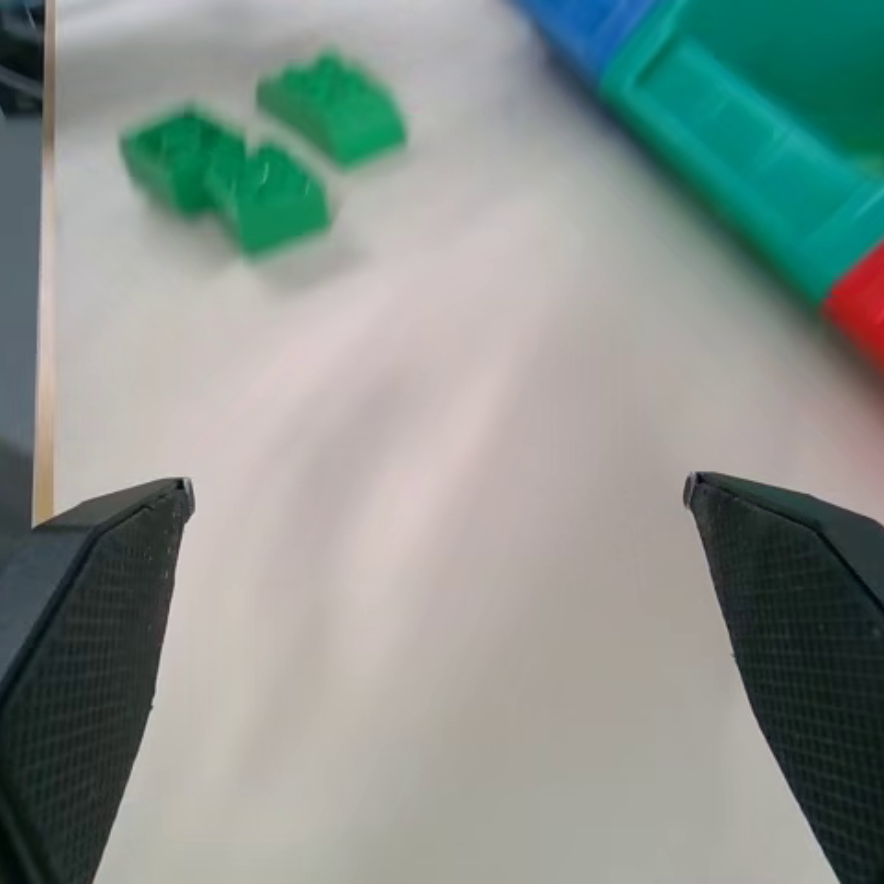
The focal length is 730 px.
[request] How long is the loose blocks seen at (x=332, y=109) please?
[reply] 5.2 cm
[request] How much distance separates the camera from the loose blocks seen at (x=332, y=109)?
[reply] 26.4 cm
